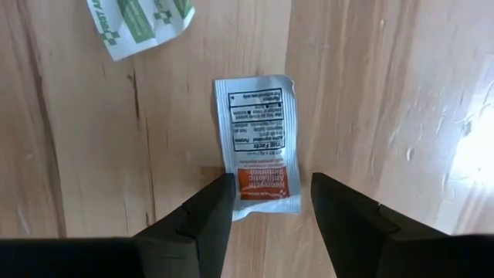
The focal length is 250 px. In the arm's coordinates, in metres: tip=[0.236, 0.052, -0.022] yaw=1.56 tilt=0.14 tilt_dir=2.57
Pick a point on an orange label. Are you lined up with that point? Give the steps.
Orange label: pixel (263, 183)
Going straight down, the gripper lands at: (275, 181)
Gap right in the picture ≈ -0.005 m
Gap up in the picture ≈ 0.000 m
Picture right, in the arm's axes = (cos(yaw), sin(yaw)) = (cos(1.56), sin(1.56)) = (0.011, 1.000)
Picture up, in the arm's axes = (-sin(yaw), cos(yaw)) = (-1.000, 0.011)
Move = gap right * picture right + gap up * picture up = -0.005 * (0.011, 1.000) + 0.000 * (-1.000, 0.011) = (0.000, -0.005) m
New position = tip + move = (0.236, 0.052) + (0.000, -0.005) = (0.236, 0.047) m
Length of the move = sqrt(0.000^2 + (-0.005)^2) = 0.005 m
Lined up (within 0.02 m)? 0.005 < 0.02, so yes
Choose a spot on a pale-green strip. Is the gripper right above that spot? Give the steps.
Pale-green strip: pixel (139, 18)
Going straight down, the gripper lands at: (275, 181)
Gap right in the picture ≈ -0.048 m
Gap up in the picture ≈ 0.062 m
Picture right, in the arm's axes = (cos(yaw), sin(yaw)) = (cos(1.56), sin(1.56)) = (0.011, 1.000)
Picture up, in the arm's axes = (-sin(yaw), cos(yaw)) = (-1.000, 0.011)
Move = gap right * picture right + gap up * picture up = -0.048 * (0.011, 1.000) + 0.062 * (-1.000, 0.011) = (-0.063, -0.047) m
New position = tip + move = (0.236, 0.052) + (-0.063, -0.047) = (0.173, 0.005) m
Length of the move = sqrt((-0.063)^2 + (-0.047)^2) = 0.079 m
Lined up (within 0.02 m)? 0.079 >= 0.02, so no
